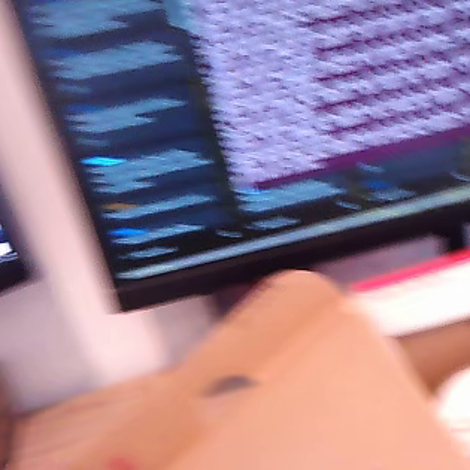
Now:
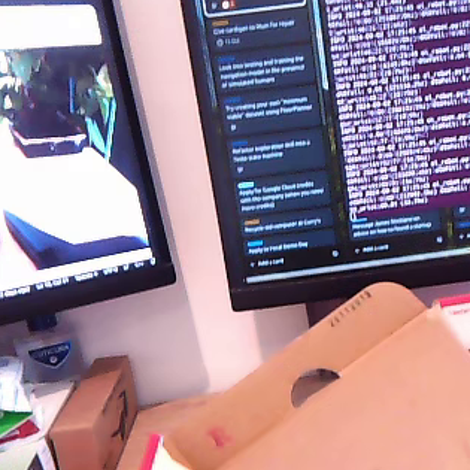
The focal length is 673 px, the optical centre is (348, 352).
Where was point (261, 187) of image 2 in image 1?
[131, 162]
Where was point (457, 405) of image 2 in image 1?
[405, 452]
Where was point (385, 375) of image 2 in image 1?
[310, 390]
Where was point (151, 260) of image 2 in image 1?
[3, 253]
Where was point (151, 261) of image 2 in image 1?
[3, 255]
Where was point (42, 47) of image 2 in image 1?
out of view
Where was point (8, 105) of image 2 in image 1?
out of view
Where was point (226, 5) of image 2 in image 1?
out of view
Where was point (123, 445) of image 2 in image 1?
out of view
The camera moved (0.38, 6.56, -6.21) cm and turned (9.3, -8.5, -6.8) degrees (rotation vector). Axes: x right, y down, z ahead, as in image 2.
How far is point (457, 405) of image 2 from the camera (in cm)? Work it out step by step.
Match in image 1: (405, 452)
Lens distortion: small
Without the rotation = (405, 452) rotated by (-9.3, 8.5, 6.8) degrees = (492, 584)
Disparity in y = 584 - 405 = 179 px
Pixels from centre = 584 - 352 = 232 px
Depth = (focal length * move down - pixels from centre * move ahead) / disparity = (673 * 6.56 - 232 * (-6.21)) / 179 = (4414.88 - (-1440.72)) / 179 = 5855.6 / 179 = 32.7 cm
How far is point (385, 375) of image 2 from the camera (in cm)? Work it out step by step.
Match in image 1: (310, 390)
Lens distortion: small
Without the rotation = (310, 390) rotated by (-9.3, 8.5, 6.8) degrees = (399, 503)
Disparity in y = 503 - 375 = 128 px
Pixels from centre = 503 - 352 = 151 px
Depth = (focal length * move down - pixels from centre * move ahead) / disparity = (673 * 6.56 - 151 * (-6.21)) / 128 = (4414.88 - (-937.71)) / 128 = 5352.59 / 128 = 41.8 cm
